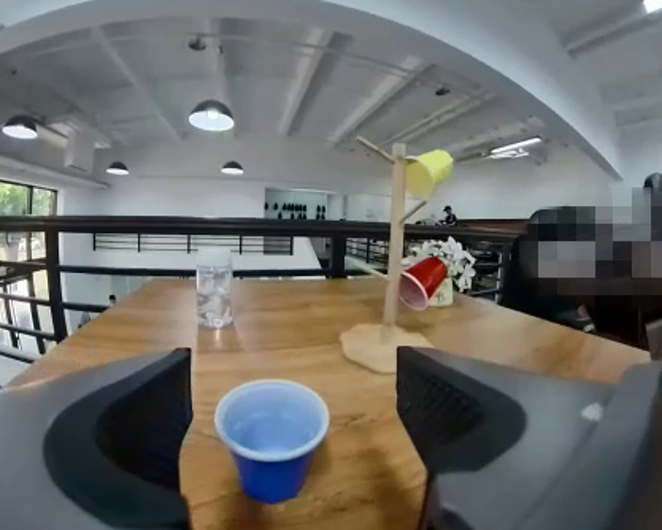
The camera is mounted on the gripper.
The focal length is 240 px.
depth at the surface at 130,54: 1.9 meters
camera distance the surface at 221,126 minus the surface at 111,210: -2.5 meters
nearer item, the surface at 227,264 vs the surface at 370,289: the surface at 227,264
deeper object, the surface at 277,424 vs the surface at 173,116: the surface at 173,116
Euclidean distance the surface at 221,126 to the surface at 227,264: 2.6 meters
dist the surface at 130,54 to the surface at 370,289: 4.3 meters
